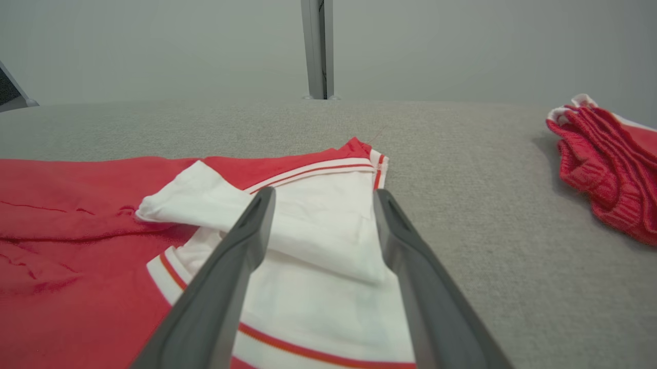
what depth is the sleeve @ x=317, y=230 at
Give it in centimetres.
=> 14.1
Point x=561, y=340 or point x=257, y=82, farther from camera?
=> point x=257, y=82
I want to know how far point x=116, y=72 is from the camera. Give it in centimetres.
=> 68.3
Please tell me the depth of point x=510, y=348 as seen from the camera. Give it in centimetres.
=> 11.8
Distance between the sleeve @ x=317, y=230 and point x=561, y=340 please
Give it in centimetres.
=> 13.5
Point x=549, y=160 is how far from the camera, in centimetres?
=> 22.5
Where along the depth axis is point x=180, y=156, counting from the camera, in centimetres?
=> 24.5
